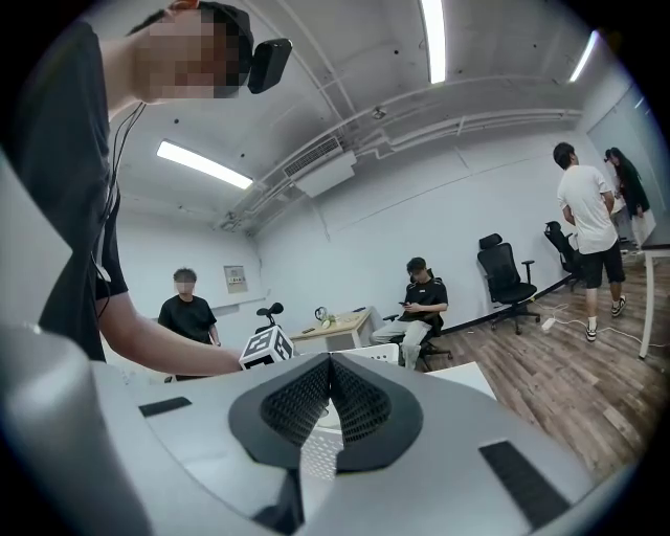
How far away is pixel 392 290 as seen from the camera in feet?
7.767

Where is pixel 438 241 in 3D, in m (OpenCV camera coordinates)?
(1.580, -0.482, 2.057)

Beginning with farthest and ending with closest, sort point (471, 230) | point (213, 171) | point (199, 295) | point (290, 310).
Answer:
point (290, 310), point (199, 295), point (471, 230), point (213, 171)

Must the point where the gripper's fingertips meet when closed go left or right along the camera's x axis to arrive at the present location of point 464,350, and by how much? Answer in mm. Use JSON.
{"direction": "right", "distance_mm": 1590}

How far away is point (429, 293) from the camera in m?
1.544

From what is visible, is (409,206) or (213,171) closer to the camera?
(213,171)

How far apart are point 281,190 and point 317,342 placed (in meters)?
2.907

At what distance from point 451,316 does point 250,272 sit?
382.1cm

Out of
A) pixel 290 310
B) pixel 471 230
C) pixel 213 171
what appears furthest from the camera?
pixel 290 310

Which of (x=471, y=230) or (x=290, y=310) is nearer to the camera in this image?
(x=471, y=230)

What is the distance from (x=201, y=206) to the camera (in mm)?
2254

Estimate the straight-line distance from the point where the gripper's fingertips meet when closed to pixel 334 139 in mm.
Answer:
2422

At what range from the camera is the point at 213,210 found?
2328 millimetres

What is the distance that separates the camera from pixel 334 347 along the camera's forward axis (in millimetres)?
2790

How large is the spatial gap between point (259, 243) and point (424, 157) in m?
3.772

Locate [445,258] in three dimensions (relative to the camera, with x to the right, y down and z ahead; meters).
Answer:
(1.672, -0.233, 2.020)

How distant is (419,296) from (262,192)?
2.924 meters

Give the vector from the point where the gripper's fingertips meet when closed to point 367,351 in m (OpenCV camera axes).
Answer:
(0.101, 0.144, 0.269)

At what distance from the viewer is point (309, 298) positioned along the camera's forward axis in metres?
2.987

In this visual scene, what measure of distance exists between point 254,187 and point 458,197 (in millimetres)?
3108

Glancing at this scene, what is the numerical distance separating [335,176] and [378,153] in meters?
0.745

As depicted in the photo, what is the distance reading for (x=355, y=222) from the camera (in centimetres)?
259.4

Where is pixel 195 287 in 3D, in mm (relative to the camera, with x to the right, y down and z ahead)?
(-2198, 216, 2104)

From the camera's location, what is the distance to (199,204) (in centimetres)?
220.6

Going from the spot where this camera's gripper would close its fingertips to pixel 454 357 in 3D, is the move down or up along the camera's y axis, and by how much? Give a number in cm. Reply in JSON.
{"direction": "down", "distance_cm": 90.1}

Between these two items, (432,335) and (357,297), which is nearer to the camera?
(432,335)

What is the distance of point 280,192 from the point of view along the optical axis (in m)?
2.572
